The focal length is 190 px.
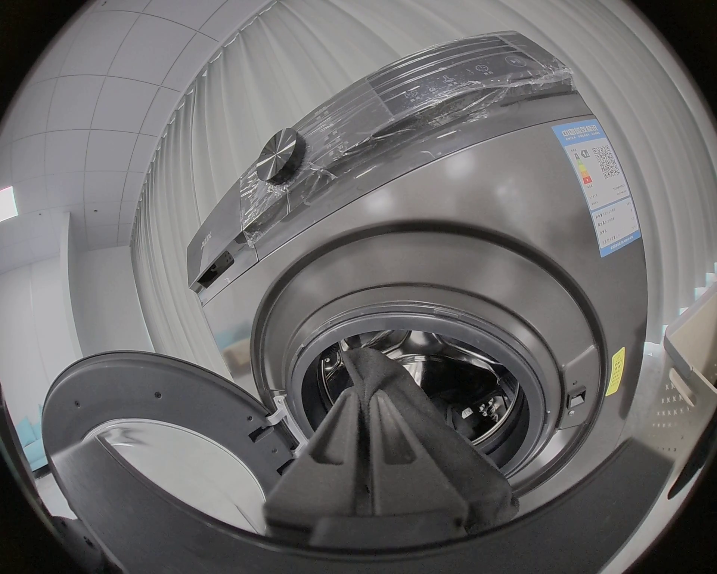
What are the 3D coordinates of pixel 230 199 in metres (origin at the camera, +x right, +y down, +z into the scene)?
(-0.172, -0.116, 0.218)

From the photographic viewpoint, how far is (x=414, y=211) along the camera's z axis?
139 millimetres

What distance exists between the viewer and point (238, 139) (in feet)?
2.300

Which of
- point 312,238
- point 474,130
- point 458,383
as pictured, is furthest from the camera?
point 458,383

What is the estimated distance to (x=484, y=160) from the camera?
0.111m

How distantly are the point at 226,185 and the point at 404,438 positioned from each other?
110.0cm

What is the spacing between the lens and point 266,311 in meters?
0.230

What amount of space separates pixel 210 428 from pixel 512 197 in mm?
406

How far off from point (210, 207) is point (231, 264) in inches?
37.44

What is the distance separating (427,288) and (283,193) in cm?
15.8

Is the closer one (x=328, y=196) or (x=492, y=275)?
(x=492, y=275)

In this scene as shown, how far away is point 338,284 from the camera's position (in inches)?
7.38

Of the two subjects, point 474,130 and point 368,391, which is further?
point 474,130

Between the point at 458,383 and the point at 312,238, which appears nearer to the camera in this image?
the point at 312,238

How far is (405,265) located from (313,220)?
0.092m

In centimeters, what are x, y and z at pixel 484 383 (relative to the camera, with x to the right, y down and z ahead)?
(32.5, 25.5, 41.8)

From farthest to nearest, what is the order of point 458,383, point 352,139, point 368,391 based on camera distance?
point 458,383 → point 352,139 → point 368,391

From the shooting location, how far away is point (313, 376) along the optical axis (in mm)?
261

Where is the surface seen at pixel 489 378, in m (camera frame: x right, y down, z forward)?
(0.336, 0.238, 0.412)

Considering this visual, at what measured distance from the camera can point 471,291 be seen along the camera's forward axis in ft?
0.470

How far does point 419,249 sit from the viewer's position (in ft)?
0.493

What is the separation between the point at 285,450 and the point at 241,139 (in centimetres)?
114.5

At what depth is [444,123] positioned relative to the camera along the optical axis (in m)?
0.113
